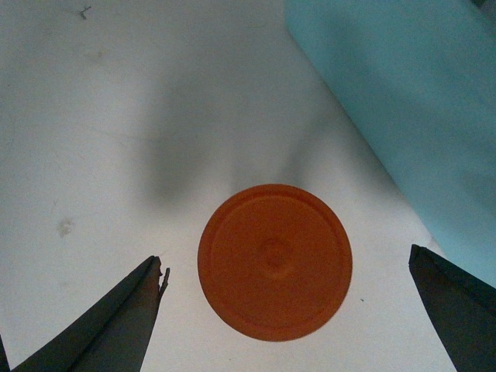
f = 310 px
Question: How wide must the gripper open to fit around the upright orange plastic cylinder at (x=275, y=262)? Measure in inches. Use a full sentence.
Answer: The span of the upright orange plastic cylinder at (x=275, y=262) from edge to edge is 1.8 in.

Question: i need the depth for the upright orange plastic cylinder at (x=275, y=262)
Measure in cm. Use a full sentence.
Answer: The distance from the camera to the upright orange plastic cylinder at (x=275, y=262) is 9.3 cm.

